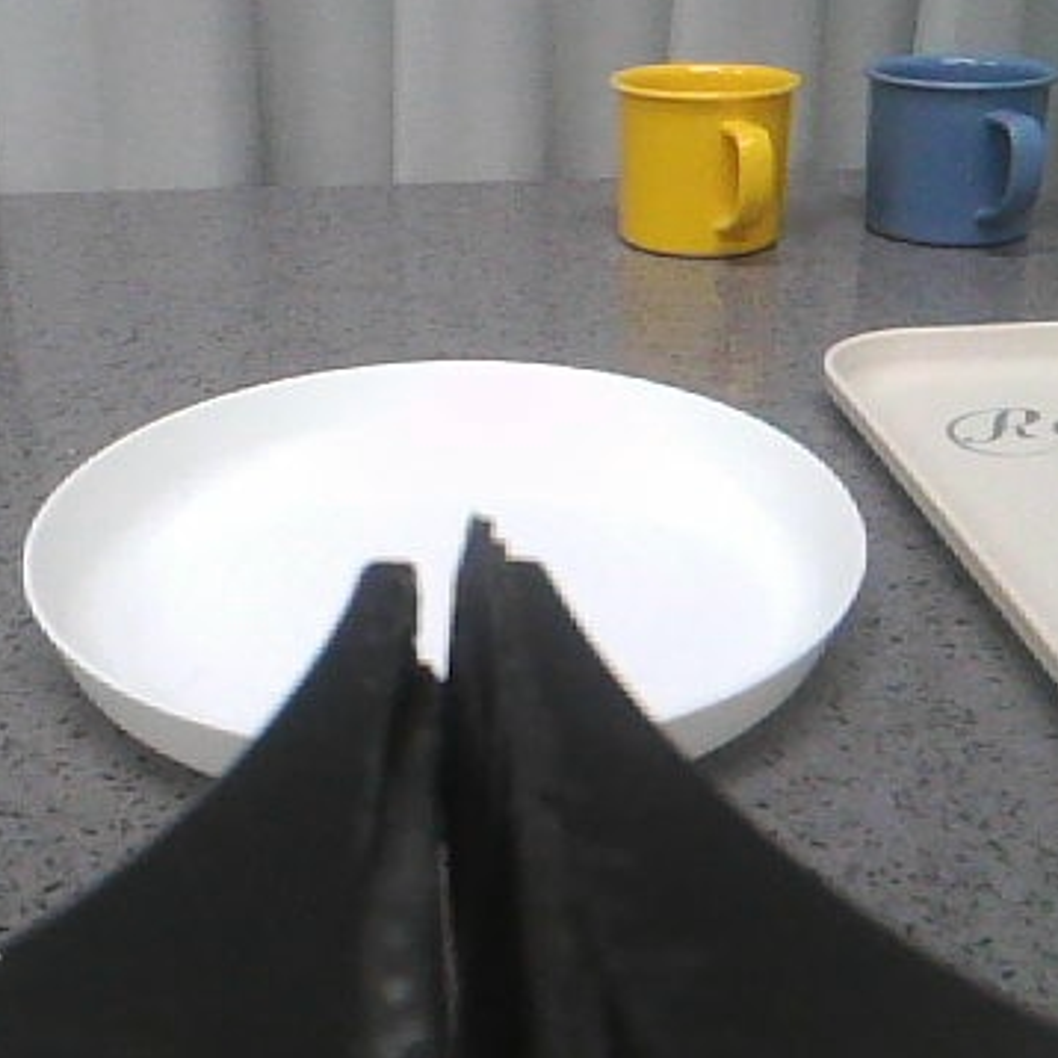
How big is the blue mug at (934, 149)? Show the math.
Real size ≈ 7.3 cm
Edges: (867, 149), (1044, 149)
Size in pixels = 1044 − 867 = 177 px
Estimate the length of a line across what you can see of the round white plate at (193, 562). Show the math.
Real size ≈ 17.7 cm
Edges: (24, 577), (863, 546)
Size in pixels = √((863 − 24)² + (577 − 546)²) = 840 px
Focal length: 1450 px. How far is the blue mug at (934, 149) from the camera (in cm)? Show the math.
Depth = focal length × real size ÷ size in pixels = 1450 × 7.3 ÷ 177 = 59.8 cm
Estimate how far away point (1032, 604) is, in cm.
31.3
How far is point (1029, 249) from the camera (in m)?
0.577
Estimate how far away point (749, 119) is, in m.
0.553
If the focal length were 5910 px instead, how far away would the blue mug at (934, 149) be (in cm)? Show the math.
Depth = focal length × real size ÷ size in pixels = 5910 × 7.3 ÷ 177 = 243.7 cm
